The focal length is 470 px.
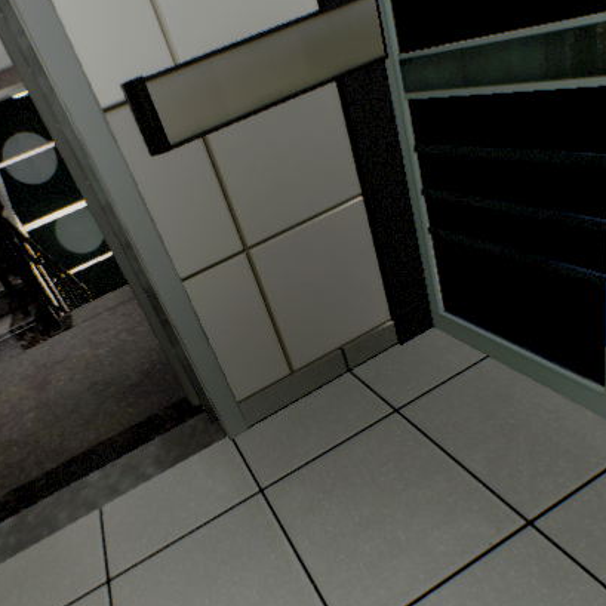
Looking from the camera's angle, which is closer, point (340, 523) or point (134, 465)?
point (340, 523)

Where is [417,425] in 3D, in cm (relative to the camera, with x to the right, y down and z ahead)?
(34, 38, 149)

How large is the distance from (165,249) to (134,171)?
0.75 ft

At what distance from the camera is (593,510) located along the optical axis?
3.77ft

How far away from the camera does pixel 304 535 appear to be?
126cm

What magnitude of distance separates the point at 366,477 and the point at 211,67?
119cm

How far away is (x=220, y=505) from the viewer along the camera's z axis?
4.64ft

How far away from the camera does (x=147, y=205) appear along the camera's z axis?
1.29m

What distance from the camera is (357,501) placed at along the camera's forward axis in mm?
1314

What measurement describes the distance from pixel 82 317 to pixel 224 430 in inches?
71.6

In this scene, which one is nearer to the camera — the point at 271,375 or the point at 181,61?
the point at 181,61

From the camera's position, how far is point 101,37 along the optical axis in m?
1.12

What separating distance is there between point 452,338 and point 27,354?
2.46 m

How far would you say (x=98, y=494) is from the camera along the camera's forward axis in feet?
5.21

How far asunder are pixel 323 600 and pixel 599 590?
1.85 ft

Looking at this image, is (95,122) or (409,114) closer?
(95,122)

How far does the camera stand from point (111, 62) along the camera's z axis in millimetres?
1143

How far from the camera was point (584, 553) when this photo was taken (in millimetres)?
1073

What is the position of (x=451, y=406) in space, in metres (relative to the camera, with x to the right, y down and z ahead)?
(0.45, 0.32, 1.53)

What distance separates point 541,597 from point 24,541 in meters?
1.51

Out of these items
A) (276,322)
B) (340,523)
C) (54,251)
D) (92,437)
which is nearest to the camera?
(340,523)

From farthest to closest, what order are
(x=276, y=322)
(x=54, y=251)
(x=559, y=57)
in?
(x=54, y=251) > (x=276, y=322) > (x=559, y=57)

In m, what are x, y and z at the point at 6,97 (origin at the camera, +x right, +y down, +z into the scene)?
(-3.66, -2.53, 5.51)
